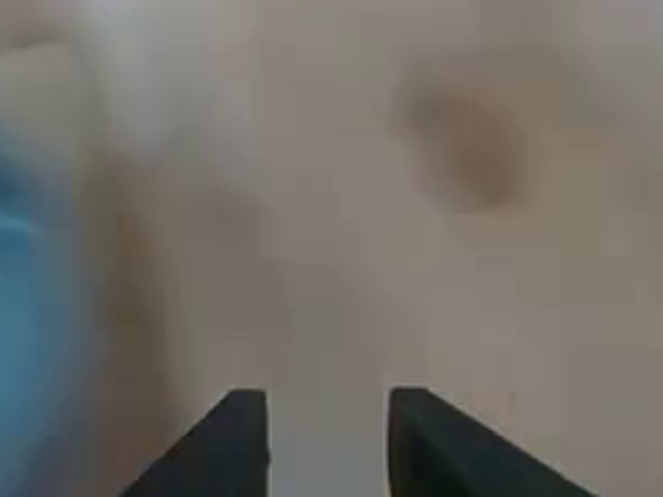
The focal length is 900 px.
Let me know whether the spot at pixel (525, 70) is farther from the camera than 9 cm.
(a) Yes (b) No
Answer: a
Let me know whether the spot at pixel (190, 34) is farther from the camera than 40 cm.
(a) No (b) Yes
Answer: a
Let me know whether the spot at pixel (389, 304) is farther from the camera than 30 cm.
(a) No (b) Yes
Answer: a
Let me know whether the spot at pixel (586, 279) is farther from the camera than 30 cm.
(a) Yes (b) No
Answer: b
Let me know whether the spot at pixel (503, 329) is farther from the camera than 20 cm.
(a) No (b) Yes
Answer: a
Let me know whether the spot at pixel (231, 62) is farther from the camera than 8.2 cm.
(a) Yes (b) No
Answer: a
